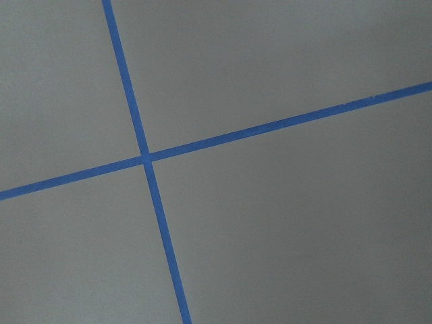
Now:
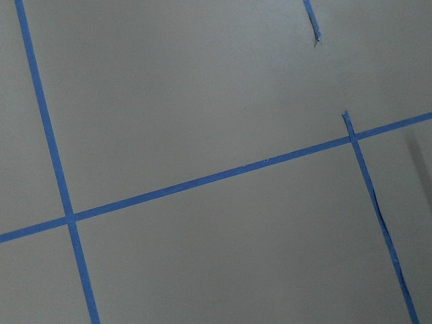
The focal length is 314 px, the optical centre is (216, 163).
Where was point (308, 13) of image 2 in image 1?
out of view
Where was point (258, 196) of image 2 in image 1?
[359, 141]
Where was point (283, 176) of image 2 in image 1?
[391, 118]
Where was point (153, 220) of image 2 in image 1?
[235, 164]
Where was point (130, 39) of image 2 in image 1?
out of view
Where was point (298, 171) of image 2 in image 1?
[411, 113]
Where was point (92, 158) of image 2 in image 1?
[168, 91]
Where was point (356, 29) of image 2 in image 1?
out of view
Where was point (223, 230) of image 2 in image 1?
[315, 179]
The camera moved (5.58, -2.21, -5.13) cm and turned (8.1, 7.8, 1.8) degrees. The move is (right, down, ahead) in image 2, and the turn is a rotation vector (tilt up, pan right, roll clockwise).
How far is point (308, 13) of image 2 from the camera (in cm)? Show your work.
In image 1: out of view, so can't triangulate
Depth by eye: about 47.8 cm
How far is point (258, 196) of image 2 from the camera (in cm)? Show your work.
In image 1: (359, 141)
Lens distortion: small
Corrected for the turn = (359, 141) rotated by (-8.1, -7.8, -1.8) degrees = (310, 182)
Shift in x = 310 - 258 = 52 px
Pixels from centre = 310 - 216 = 94 px
Depth = (focal length * move right - pixels from centre * move ahead) / shift = (314 * 5.58 - 94 * (-5.13)) / 52 = (1752.12 - (-482.22)) / 52 = 2234.34 / 52 = 43.0 cm
